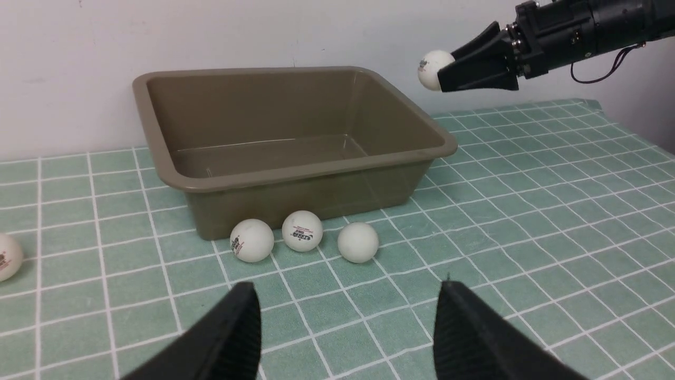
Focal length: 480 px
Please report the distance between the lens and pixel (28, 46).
0.473m
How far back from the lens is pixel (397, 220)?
0.533m
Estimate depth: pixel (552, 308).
0.458m
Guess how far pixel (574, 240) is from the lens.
0.552m
